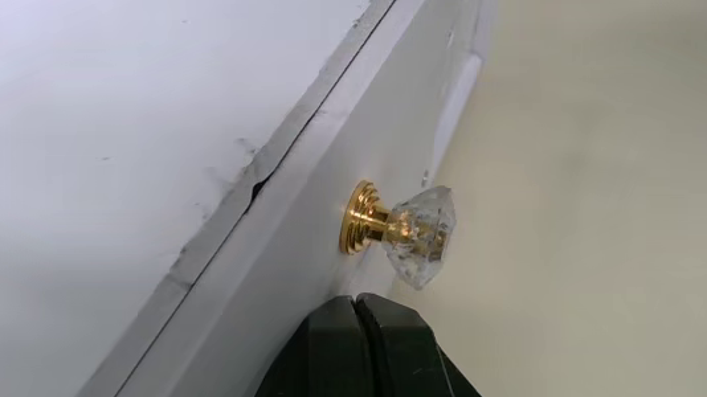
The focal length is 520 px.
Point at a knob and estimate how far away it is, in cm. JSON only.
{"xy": [415, 232], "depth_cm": 8.9}
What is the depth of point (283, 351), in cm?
8.2
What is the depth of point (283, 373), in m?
0.076
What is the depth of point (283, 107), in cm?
7.2
